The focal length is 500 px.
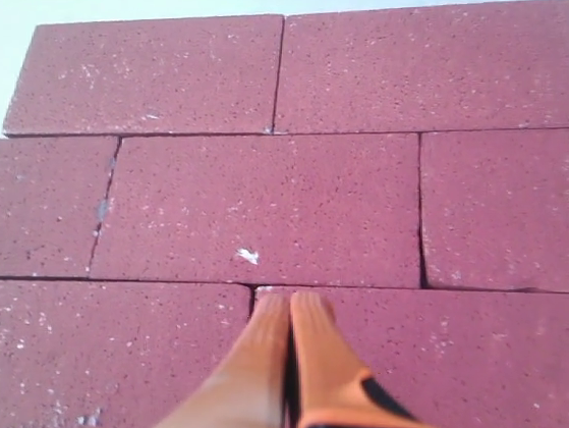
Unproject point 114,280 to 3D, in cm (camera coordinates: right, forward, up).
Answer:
(-12.3, 37.0, -4.8)

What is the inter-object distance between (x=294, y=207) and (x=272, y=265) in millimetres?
46

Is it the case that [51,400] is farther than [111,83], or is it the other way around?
[111,83]

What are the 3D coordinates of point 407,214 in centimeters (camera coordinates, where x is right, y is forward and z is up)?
(8.6, 34.9, 0.0)

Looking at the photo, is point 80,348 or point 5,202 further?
point 5,202

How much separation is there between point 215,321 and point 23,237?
0.554 feet

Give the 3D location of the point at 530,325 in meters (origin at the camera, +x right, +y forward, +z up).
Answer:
(0.152, 0.311, -0.069)

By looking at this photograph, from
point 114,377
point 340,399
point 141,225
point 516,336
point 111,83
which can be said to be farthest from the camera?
point 111,83

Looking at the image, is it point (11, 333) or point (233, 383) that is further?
point (11, 333)

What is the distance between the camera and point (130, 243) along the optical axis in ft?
1.238

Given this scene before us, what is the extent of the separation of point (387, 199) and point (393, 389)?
0.414 ft

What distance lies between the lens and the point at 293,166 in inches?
14.85

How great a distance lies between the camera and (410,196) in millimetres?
353

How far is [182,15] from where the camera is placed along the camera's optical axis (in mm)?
511

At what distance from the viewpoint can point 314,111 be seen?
15.33 inches

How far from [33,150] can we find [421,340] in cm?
33.9

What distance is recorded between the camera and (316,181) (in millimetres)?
370

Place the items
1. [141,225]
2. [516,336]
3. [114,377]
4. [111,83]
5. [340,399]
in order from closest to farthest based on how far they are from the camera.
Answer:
[340,399]
[516,336]
[114,377]
[141,225]
[111,83]

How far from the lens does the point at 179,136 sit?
0.405 m

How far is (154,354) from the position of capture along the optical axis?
345mm

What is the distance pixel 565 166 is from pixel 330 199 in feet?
0.530

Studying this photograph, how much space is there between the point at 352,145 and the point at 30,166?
0.861 ft

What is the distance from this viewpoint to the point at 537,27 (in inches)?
15.01
